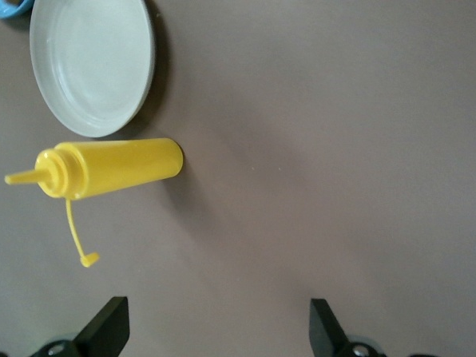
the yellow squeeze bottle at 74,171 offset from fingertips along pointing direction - 8.5 cm
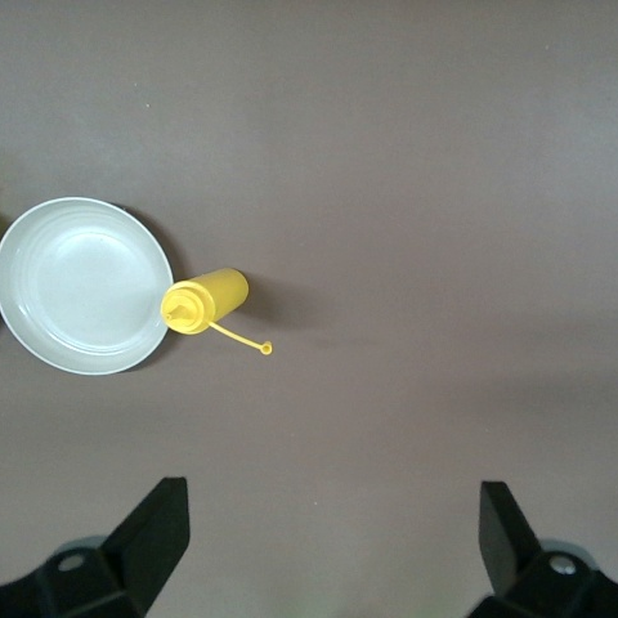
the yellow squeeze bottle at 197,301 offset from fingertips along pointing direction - 27.5 cm
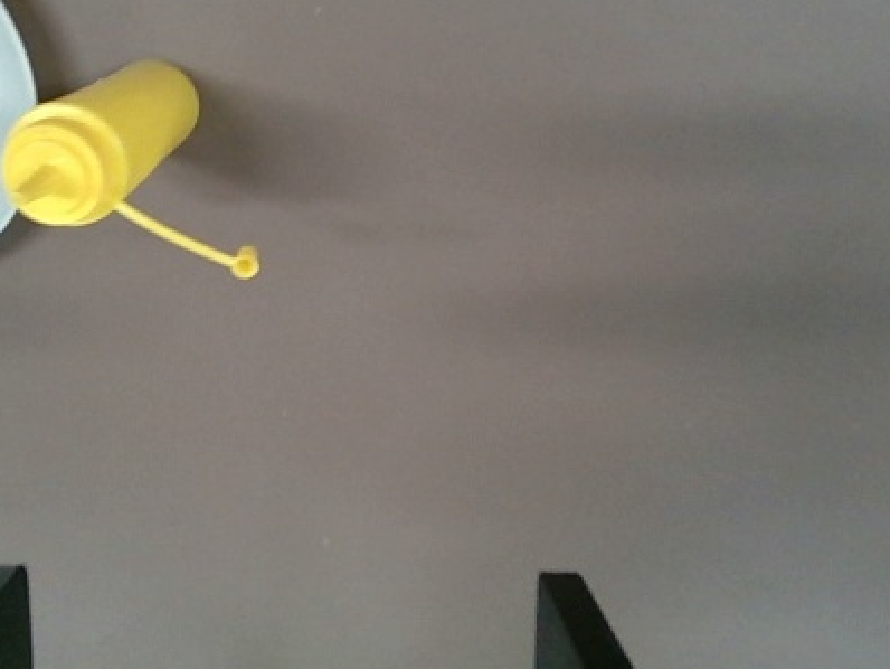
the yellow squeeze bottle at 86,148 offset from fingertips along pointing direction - 16.4 cm
